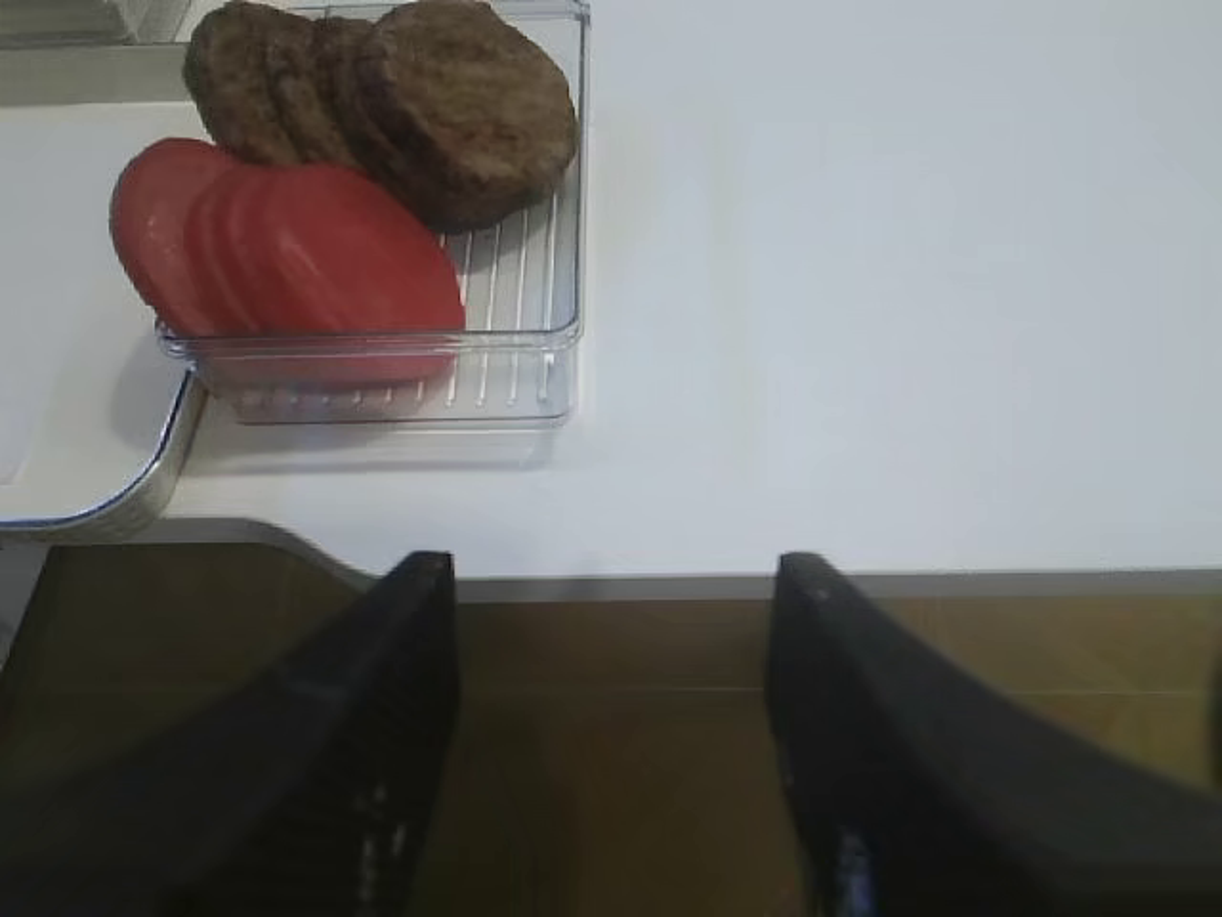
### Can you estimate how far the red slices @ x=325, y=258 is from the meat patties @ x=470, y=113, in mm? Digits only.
96

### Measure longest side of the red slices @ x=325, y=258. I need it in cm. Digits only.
10.8

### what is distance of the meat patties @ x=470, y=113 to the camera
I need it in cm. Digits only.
35.7

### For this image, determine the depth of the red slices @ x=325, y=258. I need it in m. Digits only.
0.297

